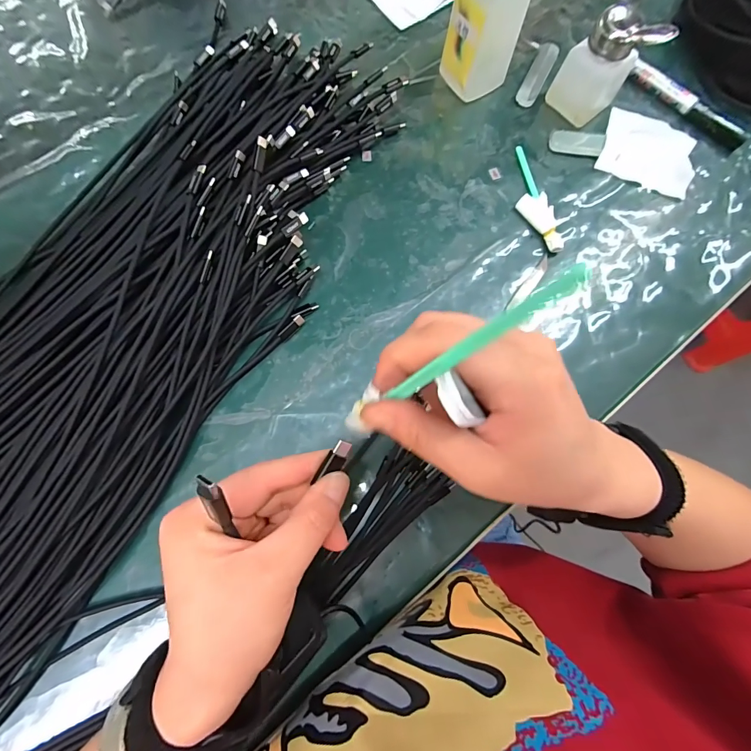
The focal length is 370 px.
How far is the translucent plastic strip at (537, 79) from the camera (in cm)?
39.7
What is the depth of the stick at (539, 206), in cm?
35.9
